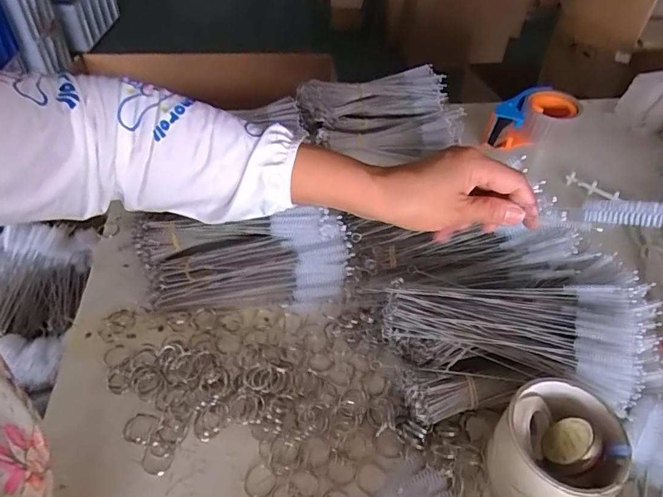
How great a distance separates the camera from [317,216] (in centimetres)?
48.8

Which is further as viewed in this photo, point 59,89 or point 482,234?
point 482,234

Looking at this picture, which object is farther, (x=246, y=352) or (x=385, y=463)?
(x=246, y=352)

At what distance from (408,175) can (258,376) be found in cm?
22.4

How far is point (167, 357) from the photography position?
432 mm

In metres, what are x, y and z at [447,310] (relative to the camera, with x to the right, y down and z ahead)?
(0.106, 0.056, 0.417)

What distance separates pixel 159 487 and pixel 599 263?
41.6 cm

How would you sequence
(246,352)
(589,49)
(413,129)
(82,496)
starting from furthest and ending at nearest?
(589,49)
(413,129)
(246,352)
(82,496)

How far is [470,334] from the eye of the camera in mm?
395

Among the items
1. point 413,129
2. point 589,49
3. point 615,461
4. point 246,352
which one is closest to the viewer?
point 615,461

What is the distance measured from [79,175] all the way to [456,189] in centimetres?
26.3

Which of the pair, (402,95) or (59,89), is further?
(402,95)

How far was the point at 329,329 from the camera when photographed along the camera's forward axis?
46.3 cm

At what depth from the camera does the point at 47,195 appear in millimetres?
312

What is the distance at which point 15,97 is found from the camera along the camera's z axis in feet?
0.92

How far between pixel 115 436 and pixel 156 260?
0.18 metres

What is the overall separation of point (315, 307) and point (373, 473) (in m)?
0.17

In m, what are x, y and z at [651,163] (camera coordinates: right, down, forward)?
(0.508, -0.135, 0.716)

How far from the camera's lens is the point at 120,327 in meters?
0.47

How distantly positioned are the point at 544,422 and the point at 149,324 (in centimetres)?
37.0

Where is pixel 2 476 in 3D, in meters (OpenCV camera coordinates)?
(-0.161, 0.112, 0.233)

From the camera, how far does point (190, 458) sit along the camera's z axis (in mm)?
379

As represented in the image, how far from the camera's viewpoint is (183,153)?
0.33 metres
